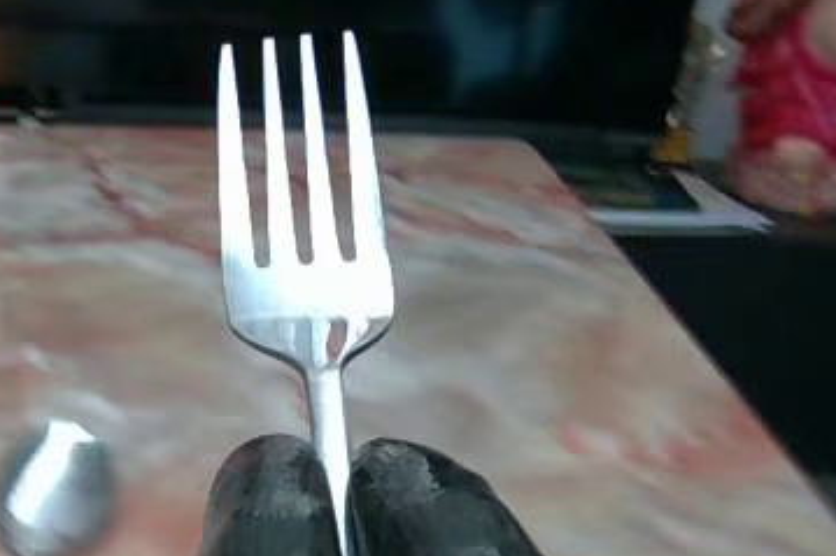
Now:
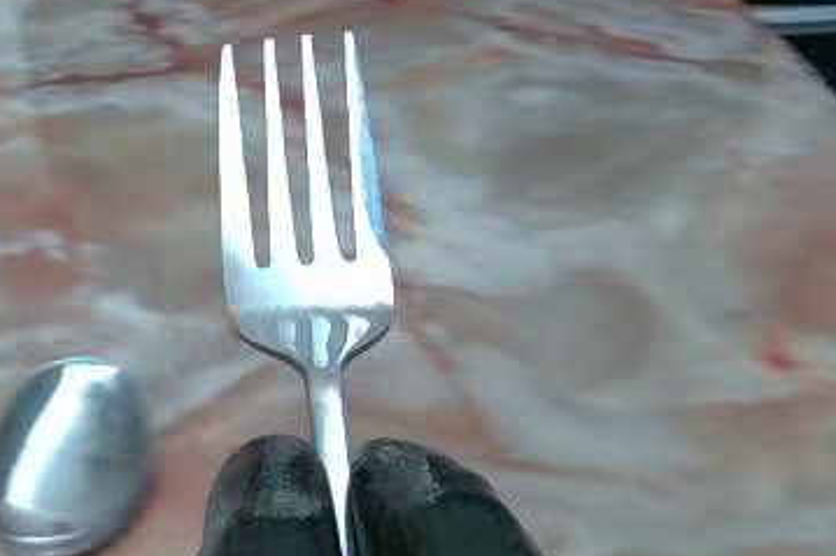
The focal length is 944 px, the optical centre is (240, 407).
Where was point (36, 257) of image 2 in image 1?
[25, 367]
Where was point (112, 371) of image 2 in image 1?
[90, 438]
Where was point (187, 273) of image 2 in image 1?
[145, 381]
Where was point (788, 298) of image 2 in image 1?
[586, 410]
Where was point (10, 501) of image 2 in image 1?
[14, 517]
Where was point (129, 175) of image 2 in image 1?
[97, 310]
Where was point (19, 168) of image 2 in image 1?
[8, 302]
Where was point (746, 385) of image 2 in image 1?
[547, 463]
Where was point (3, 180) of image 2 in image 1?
out of view
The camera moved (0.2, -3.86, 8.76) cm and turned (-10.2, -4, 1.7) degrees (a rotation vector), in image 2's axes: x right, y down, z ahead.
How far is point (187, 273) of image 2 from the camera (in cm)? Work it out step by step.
Match in image 1: (145, 381)
Lens distortion: small
With the camera's turn undone = (145, 381) rotated by (10.2, 4, -1.7) degrees = (207, 213)
Disparity in y = 213 - 273 = -60 px
Pixels from centre = 213 - 407 = -194 px
Depth = (focal length * move down - pixels from centre * move ahead) / disparity = (944 * (-3.86) - (-194) * 8.76) / (-60) = (-3643.84 - (-1699.44)) / (-60) = -1944.4 / (-60) = 32.4 cm
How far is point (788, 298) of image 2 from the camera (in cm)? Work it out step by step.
Match in image 1: (586, 410)
Lens distortion: small
With the camera's turn undone = (586, 410) rotated by (10.2, 4, -1.7) degrees = (667, 226)
Disparity in x = 667 - 788 = -121 px
Pixels from centre = 667 - 240 = 427 px
Depth = (focal length * move right - pixels from centre * move ahead) / disparity = (944 * 0.2 - 427 * 8.76) / (-121) = (188.8 - 3740.52) / (-121) = -3551.72 / (-121) = 29.4 cm
